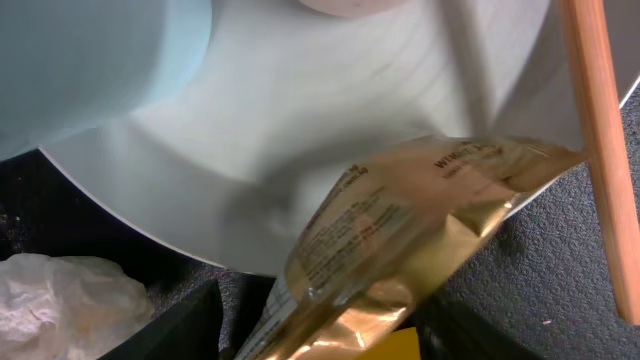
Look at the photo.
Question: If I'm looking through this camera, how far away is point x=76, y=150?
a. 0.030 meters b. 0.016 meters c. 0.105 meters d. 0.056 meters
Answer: c.

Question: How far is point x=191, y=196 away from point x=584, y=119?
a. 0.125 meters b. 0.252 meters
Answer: a.

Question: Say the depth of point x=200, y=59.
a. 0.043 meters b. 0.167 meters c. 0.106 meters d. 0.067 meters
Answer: c.

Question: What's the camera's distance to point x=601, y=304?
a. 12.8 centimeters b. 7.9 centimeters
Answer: a.

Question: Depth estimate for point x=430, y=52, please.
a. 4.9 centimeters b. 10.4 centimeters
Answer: b.

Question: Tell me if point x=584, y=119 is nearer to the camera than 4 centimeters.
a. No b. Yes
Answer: a.

